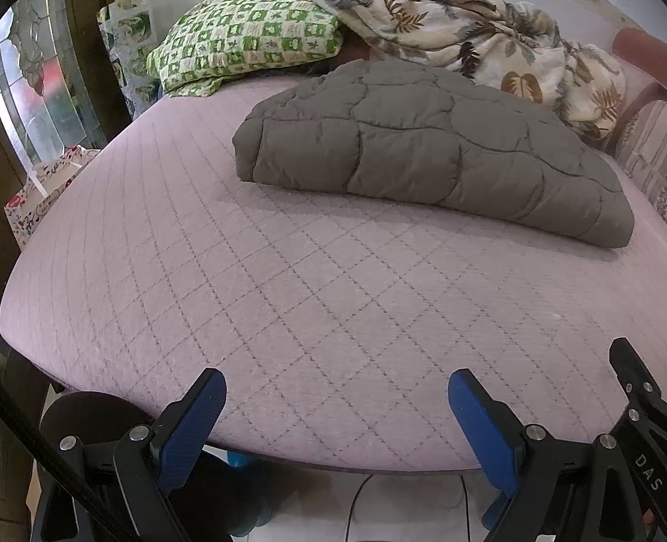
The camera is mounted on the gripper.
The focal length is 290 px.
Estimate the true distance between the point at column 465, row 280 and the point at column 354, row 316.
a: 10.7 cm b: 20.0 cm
a
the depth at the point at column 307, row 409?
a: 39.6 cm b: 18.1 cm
b
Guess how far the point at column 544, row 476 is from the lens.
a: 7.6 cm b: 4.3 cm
b
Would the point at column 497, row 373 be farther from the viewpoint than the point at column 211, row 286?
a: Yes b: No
b
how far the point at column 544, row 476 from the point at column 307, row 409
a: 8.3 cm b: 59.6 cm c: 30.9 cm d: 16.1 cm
d
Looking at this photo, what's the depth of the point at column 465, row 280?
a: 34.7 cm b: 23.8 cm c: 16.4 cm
b
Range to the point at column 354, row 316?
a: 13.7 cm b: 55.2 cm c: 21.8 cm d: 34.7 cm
c
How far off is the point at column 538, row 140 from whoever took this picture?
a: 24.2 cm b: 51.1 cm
a
